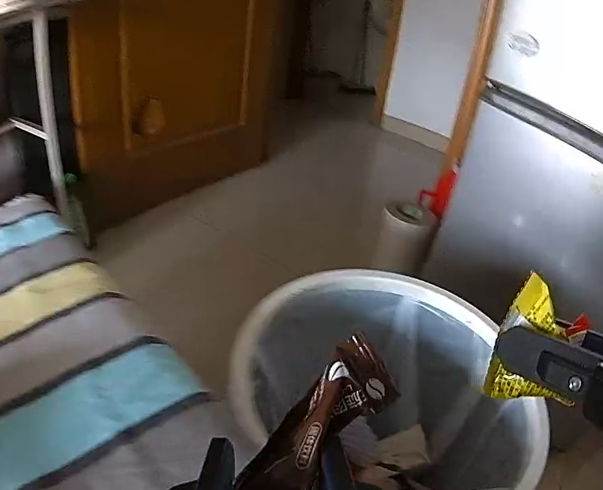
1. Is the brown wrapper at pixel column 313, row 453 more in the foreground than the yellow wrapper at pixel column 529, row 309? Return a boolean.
true
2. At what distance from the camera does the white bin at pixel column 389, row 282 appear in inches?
14.7in
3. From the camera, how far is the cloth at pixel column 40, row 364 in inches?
7.7in
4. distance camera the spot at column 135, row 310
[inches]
9.9in
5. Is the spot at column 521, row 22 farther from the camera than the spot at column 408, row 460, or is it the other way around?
the spot at column 521, row 22
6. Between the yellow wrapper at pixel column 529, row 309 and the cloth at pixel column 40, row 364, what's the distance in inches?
9.6in
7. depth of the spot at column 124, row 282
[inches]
40.5in
